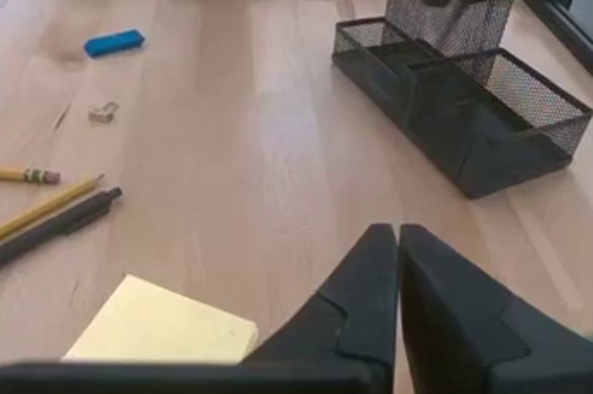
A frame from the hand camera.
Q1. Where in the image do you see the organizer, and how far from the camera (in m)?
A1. (462, 93), 0.477 metres

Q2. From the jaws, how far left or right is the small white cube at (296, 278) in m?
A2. not in view

